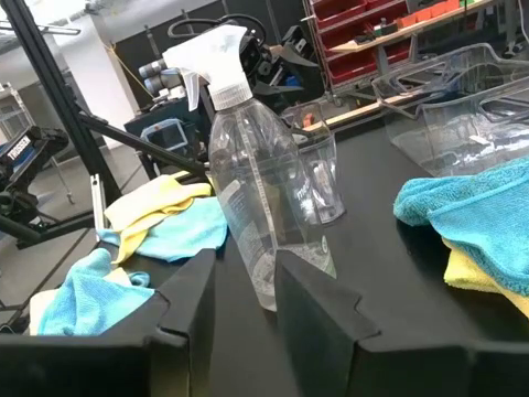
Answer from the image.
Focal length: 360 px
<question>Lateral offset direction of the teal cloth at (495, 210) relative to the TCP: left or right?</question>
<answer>right</answer>
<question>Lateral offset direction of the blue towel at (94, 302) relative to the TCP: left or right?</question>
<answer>left</answer>
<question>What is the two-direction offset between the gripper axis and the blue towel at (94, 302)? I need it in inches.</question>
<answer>5.0 to the left, then 6.2 down</answer>
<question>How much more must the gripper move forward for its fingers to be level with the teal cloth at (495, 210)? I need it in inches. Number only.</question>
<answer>6.5</answer>
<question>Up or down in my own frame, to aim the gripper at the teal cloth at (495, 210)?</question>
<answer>down</answer>
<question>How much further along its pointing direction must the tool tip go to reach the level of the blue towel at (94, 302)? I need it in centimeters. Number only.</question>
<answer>19.3</answer>
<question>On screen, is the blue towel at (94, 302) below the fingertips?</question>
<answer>yes</answer>
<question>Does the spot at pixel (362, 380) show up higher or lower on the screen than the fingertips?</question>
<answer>lower</answer>
